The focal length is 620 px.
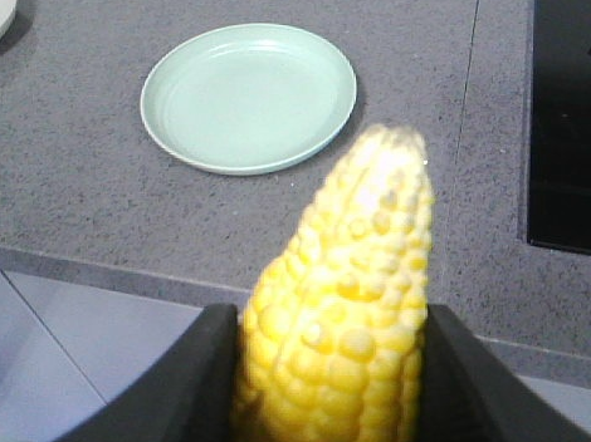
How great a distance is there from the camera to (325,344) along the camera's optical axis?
10.5 cm

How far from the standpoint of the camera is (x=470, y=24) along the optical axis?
672 millimetres

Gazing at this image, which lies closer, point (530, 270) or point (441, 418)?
point (441, 418)

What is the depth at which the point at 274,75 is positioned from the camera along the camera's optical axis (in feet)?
2.075

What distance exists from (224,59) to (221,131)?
9.9 centimetres

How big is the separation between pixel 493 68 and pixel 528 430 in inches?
23.87

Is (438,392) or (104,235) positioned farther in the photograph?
(104,235)

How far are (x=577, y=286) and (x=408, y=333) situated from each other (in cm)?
41.6

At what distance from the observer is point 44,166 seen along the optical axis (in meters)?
0.589

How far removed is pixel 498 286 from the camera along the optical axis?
0.479m

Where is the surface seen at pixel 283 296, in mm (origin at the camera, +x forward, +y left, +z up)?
(112, 2, -14)

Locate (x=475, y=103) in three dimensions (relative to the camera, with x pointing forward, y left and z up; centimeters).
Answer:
(59.9, -17.6, 11.5)

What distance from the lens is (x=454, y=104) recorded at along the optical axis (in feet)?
1.967

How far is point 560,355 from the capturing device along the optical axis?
1.454 ft

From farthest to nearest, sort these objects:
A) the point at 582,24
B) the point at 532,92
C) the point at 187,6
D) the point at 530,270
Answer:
the point at 187,6 > the point at 582,24 > the point at 532,92 > the point at 530,270

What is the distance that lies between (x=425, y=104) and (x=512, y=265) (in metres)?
0.192

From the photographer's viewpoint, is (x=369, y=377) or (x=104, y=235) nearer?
(x=369, y=377)

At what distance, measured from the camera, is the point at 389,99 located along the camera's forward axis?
2.002 feet

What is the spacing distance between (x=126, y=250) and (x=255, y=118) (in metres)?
0.175

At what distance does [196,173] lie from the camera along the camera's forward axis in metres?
0.570

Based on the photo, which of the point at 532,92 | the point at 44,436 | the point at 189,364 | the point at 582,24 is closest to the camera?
the point at 189,364

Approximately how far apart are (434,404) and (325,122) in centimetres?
49.7

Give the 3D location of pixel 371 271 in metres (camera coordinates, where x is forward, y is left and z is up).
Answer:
(0.108, -0.013, -0.009)
